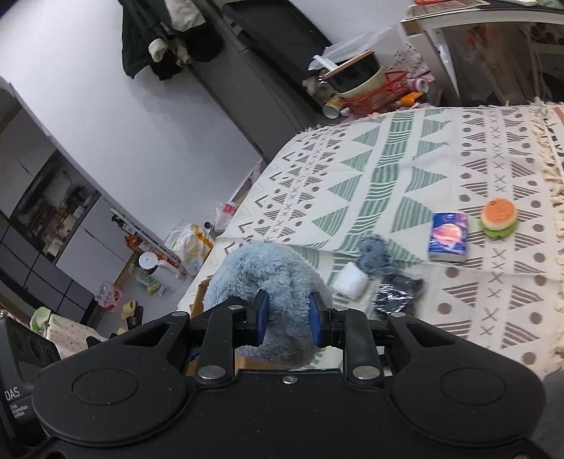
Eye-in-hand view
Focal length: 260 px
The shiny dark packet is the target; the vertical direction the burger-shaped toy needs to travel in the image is down.
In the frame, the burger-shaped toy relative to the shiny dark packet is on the right.
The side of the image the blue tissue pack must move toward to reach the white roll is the left.
